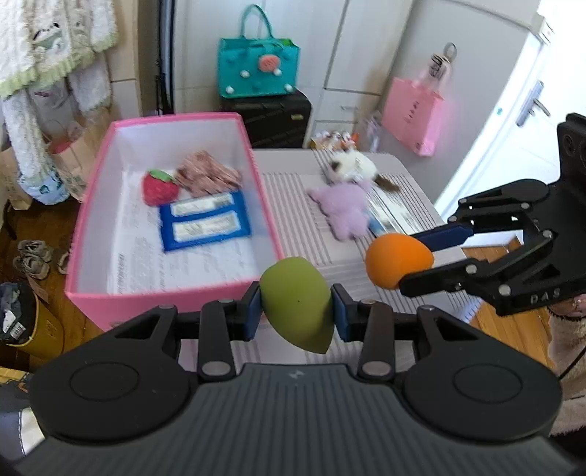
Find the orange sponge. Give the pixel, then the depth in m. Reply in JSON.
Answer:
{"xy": [397, 260], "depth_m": 0.169}

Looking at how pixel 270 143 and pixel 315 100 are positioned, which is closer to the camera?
pixel 270 143

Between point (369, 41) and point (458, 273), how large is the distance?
129.5 cm

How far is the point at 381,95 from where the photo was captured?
1.305m

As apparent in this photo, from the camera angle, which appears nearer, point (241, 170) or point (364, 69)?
point (241, 170)

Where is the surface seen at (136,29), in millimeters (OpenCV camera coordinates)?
(-659, -819, 769)

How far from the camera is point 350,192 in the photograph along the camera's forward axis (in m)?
0.438

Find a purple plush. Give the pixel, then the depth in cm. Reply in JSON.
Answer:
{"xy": [344, 210], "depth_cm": 42.4}

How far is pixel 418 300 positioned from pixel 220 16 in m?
1.109

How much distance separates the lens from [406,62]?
1.086m

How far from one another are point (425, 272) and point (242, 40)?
3.443ft

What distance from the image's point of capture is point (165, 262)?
0.329m

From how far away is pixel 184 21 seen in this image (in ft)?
2.469

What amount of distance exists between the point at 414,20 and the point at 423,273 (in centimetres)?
139.9

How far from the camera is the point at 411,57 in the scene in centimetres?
105.0

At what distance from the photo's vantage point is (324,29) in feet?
3.122

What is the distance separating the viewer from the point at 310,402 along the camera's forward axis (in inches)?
1.88

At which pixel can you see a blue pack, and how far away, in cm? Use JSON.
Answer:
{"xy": [205, 227], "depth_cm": 36.6}

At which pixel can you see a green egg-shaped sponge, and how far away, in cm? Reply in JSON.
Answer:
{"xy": [297, 302], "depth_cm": 13.2}

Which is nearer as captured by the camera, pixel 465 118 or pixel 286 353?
pixel 286 353

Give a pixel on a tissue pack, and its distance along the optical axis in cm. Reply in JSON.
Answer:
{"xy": [392, 214], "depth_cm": 45.6}

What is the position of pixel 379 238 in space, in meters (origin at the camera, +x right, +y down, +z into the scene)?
(0.059, 0.008, 0.184)

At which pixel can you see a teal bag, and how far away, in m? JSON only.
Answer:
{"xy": [258, 69], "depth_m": 0.864}
